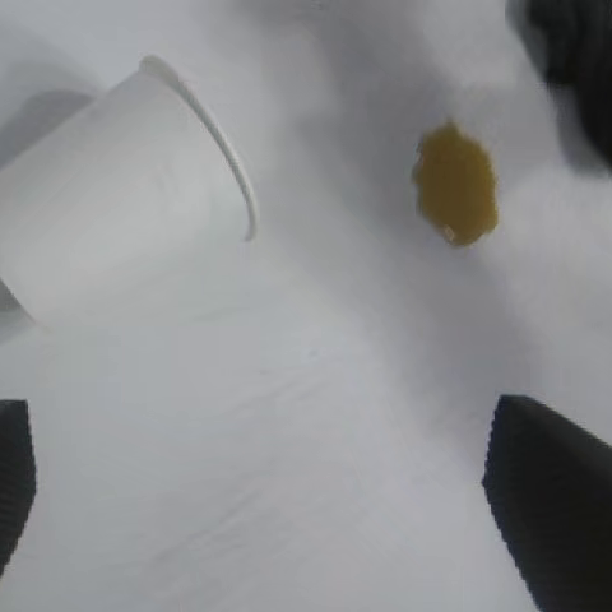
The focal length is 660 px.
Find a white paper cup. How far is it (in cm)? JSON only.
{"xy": [107, 193], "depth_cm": 18.1}
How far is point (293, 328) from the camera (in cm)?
26.1
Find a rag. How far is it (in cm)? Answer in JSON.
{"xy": [603, 64], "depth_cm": 29.3}
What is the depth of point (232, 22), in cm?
25.9
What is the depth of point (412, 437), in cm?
27.8
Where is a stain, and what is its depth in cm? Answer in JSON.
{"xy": [457, 182], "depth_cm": 28.9}
